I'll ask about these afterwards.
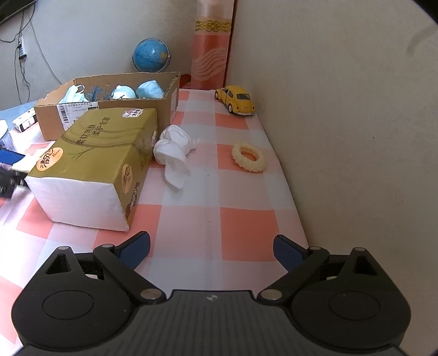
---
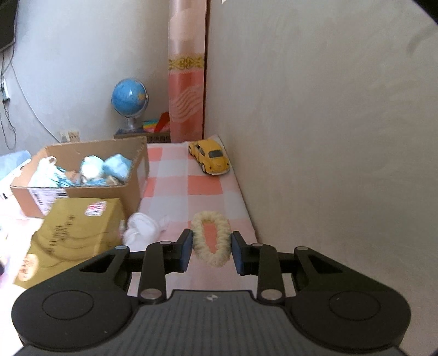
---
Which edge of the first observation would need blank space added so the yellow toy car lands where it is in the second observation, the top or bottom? top
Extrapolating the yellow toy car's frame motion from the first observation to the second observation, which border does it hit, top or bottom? bottom
